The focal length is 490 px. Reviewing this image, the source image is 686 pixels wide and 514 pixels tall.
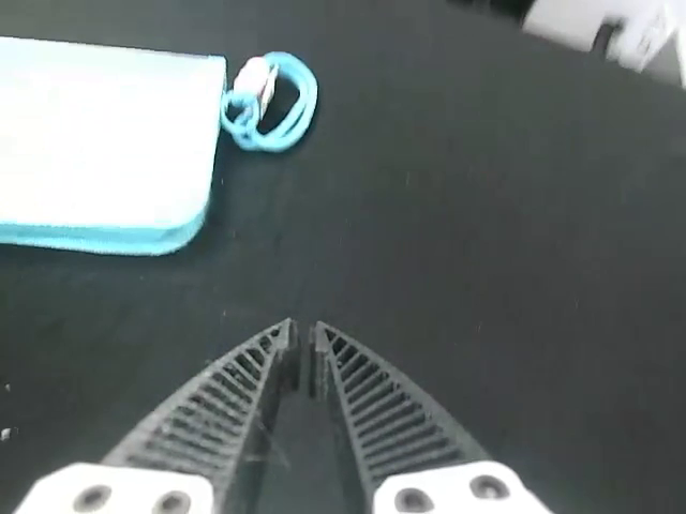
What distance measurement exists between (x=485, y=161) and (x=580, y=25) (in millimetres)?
1697

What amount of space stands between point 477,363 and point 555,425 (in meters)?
0.045

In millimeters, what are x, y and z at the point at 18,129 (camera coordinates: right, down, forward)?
(-184, -71, 282)

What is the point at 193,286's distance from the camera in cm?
24.5

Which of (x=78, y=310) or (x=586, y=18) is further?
(x=586, y=18)

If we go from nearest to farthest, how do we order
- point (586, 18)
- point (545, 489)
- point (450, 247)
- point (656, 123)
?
point (545, 489)
point (450, 247)
point (656, 123)
point (586, 18)

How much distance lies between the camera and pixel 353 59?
1.160ft

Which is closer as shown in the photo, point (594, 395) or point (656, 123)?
point (594, 395)

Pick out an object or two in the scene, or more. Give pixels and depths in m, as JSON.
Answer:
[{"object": "pouch", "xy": [102, 150], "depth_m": 0.281}]

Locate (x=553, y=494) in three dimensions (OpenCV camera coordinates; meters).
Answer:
(0.095, 0.107, 0.215)

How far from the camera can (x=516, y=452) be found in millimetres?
223

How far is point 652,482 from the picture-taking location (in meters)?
0.223

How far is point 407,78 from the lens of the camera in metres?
0.350

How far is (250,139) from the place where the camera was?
0.976ft

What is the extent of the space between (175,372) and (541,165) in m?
0.256

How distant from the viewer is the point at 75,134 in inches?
11.20

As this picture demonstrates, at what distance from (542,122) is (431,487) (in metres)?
0.323

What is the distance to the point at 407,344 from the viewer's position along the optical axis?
24.3cm
